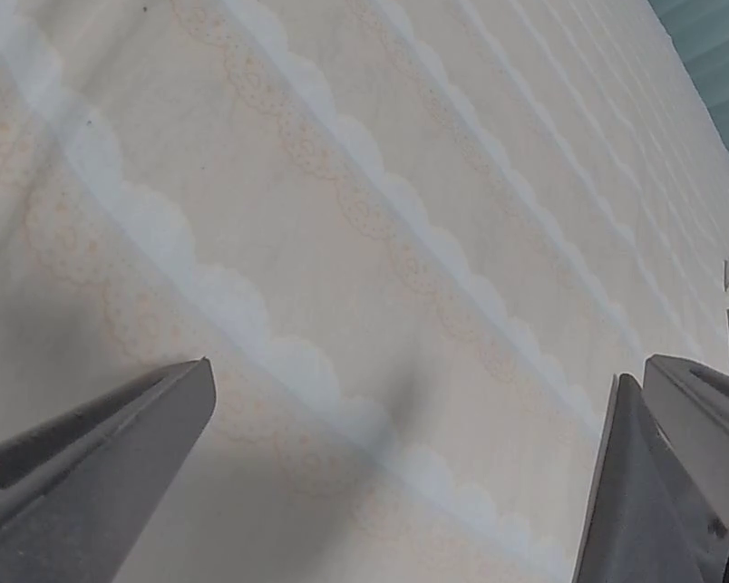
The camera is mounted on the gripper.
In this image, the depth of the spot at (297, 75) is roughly 16 cm.
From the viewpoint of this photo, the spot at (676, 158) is 53 cm away.
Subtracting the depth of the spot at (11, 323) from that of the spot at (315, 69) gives 7 cm.
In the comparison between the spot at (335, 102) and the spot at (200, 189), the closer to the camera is the spot at (200, 189).
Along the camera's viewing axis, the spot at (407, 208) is 18 cm out.
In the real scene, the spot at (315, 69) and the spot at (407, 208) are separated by 6 cm, point to point.
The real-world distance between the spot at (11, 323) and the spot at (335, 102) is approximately 13 cm.
